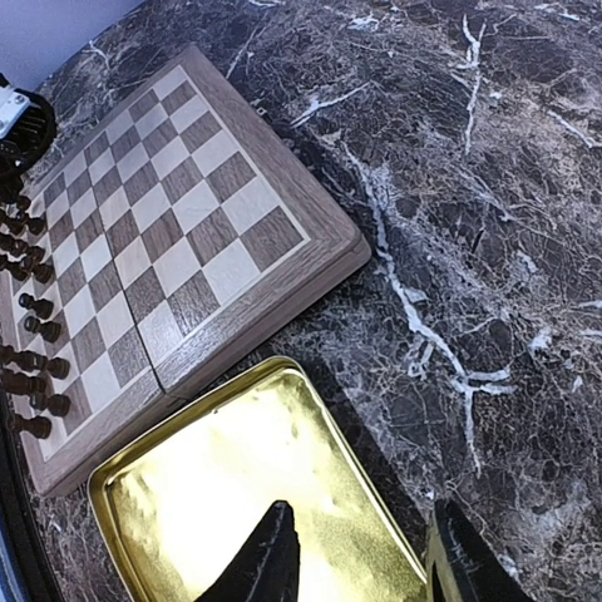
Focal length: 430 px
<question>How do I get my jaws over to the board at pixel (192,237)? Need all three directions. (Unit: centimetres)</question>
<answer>left by 10.7 cm / up by 1.4 cm / forward by 18.4 cm</answer>
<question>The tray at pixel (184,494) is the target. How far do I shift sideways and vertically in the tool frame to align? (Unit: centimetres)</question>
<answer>left by 10.6 cm / down by 11.3 cm</answer>
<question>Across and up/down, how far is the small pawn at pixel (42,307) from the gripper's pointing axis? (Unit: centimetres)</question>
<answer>left by 24.2 cm / down by 3.0 cm</answer>
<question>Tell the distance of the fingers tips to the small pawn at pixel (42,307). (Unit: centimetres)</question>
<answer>29.9 cm</answer>
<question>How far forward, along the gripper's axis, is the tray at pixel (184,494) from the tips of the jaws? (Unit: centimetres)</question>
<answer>9.1 cm</answer>
